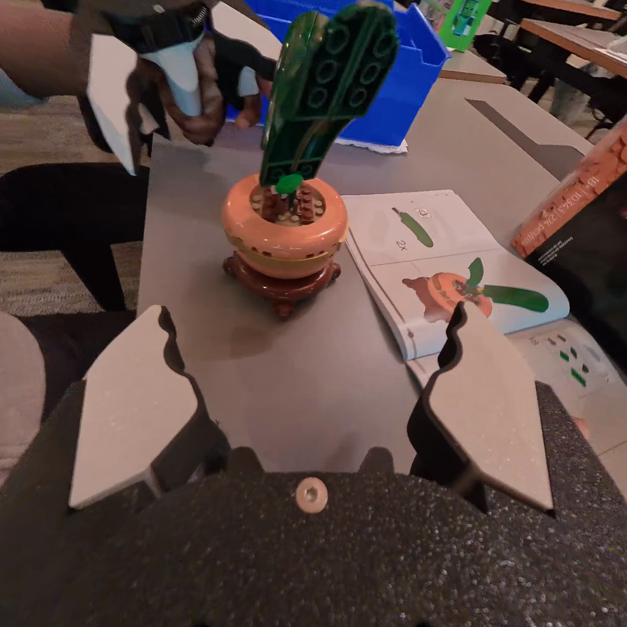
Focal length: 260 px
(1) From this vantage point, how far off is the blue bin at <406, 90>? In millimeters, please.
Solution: 312 mm from the camera.
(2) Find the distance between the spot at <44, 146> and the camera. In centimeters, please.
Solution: Maybe 132.7 cm.
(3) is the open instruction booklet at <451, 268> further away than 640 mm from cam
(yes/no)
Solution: no
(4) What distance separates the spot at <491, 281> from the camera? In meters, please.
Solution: 0.245 m.
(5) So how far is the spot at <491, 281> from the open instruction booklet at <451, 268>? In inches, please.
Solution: Somewhere around 1.4 in.
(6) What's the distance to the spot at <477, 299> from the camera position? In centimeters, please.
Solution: Somewhere near 22.8 cm.
